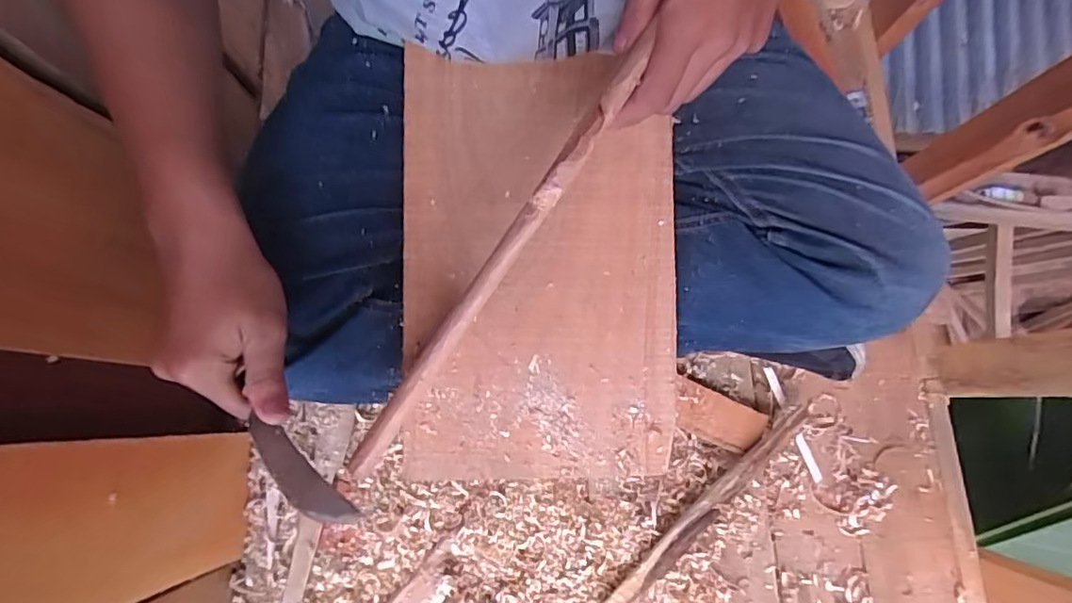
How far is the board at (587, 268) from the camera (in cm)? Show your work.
Endpoints: (542, 61), (539, 478)
Real size ≈ 30.8 cm
Size in pixels = sqrt((542 - 539)^2 + (478 - 61)^2) = 417 px
Focal length ≈ 560 px
Distance from the camera = focal length * real size / size in pixels = 560 * 30.8 / 417 = 41.4 cm
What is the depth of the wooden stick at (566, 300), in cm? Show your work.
Endpoints: (510, 64), (510, 478)
Real size ≈ 21.9 cm
Size in pixels = 478 - 64 = 414 px
Distance from the camera = focal length * real size / size in pixels = 560 * 21.9 / 414 = 29.6 cm
